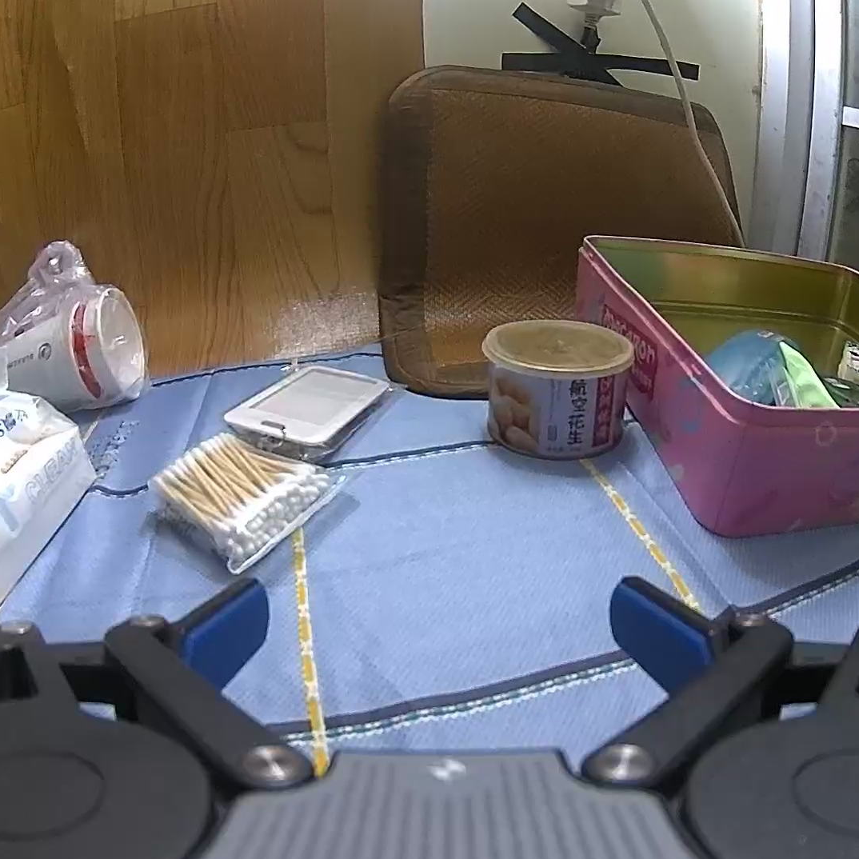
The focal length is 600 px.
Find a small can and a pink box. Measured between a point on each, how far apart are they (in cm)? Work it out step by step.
Small can: pixel (559, 375), depth ≈ 30.1 cm
Pink box: pixel (750, 469), depth ≈ 24.3 cm
Gap across the image ≈ 9.1 cm
Depth gap = 30.1 - 24.3 = 5.8 cm
Straight-line distance = √(gap across the image² + depth gap²) = √(9.1² + 5.8²) = 10.8 cm
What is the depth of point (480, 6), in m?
0.427
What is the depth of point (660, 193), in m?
0.507
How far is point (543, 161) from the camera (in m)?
0.479
